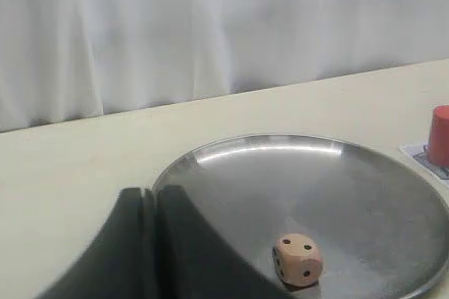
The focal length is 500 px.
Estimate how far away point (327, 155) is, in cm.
52.9
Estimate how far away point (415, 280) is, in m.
0.367
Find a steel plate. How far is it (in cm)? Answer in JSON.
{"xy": [381, 226], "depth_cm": 42.8}
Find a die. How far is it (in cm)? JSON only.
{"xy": [297, 254], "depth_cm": 36.7}
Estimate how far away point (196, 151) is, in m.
0.542
